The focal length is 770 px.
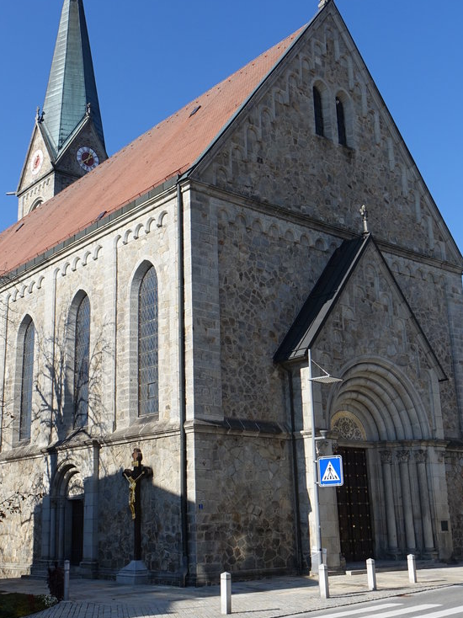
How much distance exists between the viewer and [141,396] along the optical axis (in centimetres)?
2298

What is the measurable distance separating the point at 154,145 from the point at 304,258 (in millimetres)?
9315

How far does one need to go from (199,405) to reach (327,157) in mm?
11329

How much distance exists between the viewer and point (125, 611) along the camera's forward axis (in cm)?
1552

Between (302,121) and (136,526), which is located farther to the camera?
(302,121)

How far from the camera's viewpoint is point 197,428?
20.1 m

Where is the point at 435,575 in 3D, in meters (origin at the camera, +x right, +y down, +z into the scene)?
(5.54, 7.26, 21.38)

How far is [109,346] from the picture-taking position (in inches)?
961

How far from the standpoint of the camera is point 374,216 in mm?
28830

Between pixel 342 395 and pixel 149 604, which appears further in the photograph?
pixel 342 395

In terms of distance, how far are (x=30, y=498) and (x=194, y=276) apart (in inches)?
436

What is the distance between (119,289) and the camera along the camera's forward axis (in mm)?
24496

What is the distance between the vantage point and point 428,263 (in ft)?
100

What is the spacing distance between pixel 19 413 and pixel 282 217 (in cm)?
1286

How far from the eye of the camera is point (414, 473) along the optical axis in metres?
25.8

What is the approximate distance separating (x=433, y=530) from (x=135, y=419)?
10505 millimetres

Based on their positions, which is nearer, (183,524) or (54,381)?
(183,524)

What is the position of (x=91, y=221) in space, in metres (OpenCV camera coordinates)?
(-5.01, -3.15, 27.38)

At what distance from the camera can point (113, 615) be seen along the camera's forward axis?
49.0ft

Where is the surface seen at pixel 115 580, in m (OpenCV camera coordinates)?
(-3.30, 7.73, 21.75)

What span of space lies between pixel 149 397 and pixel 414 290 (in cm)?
1216

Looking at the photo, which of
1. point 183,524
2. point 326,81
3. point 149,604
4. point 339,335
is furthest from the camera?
point 326,81

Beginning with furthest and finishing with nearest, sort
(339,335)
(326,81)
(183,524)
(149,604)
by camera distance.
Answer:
(326,81), (339,335), (183,524), (149,604)
